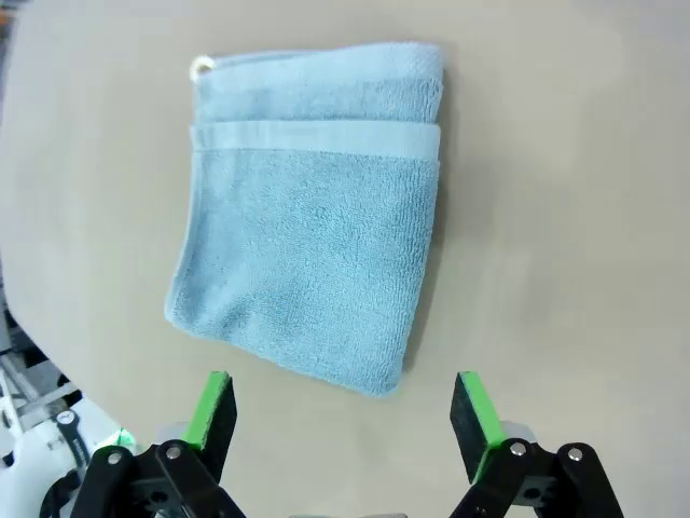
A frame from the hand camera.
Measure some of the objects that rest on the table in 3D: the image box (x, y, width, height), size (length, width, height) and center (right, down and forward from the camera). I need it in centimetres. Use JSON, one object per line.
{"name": "light blue towel", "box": [165, 43, 277, 352], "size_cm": [20.5, 18.1, 2.4], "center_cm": [-3.7, -3.1, 24.2]}

